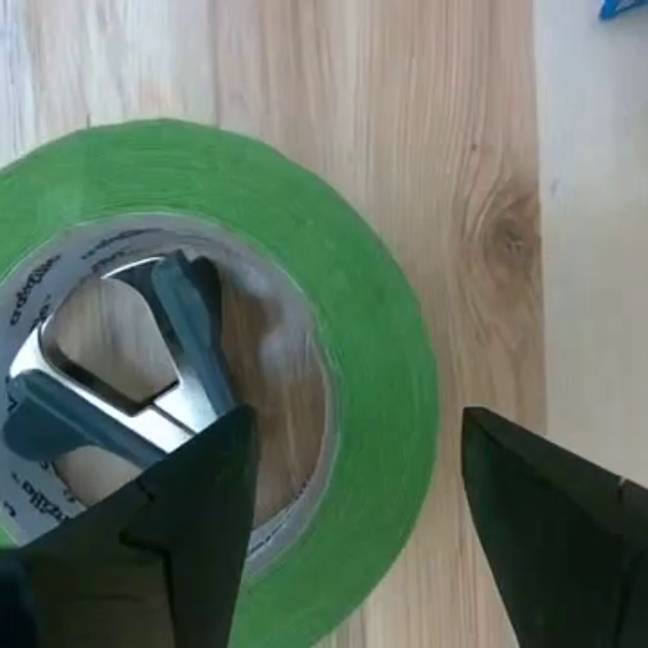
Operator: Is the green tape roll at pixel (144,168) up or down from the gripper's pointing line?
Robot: up
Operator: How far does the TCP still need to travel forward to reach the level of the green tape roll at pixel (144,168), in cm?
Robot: roughly 2.4 cm
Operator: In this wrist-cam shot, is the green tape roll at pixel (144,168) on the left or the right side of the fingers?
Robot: left
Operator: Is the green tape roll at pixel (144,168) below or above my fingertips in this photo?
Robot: above
